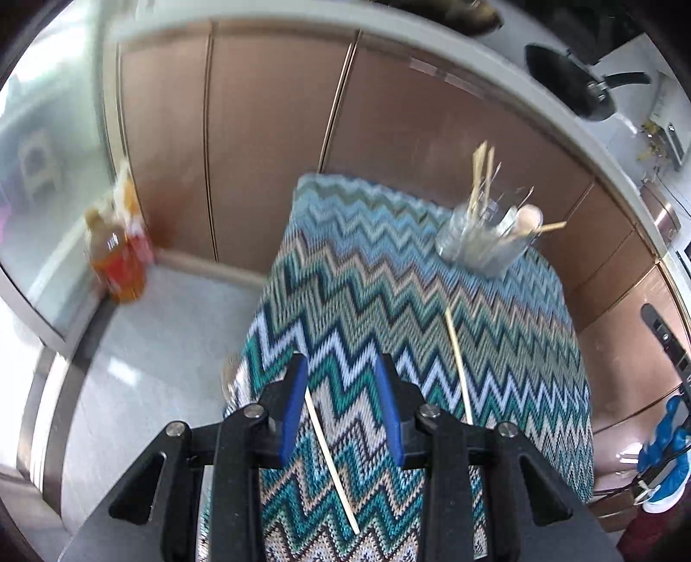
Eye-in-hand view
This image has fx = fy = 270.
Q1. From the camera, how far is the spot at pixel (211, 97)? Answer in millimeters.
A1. 363 mm, roughly.

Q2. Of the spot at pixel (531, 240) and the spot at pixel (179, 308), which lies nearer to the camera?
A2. It looks like the spot at pixel (531, 240) is nearer.

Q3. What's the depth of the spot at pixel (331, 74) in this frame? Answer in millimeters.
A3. I'd say 330 mm.

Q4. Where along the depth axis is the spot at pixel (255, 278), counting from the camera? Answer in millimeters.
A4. It's roughly 794 mm from the lens.

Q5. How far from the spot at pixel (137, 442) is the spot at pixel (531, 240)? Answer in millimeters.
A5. Estimated: 1007 mm.

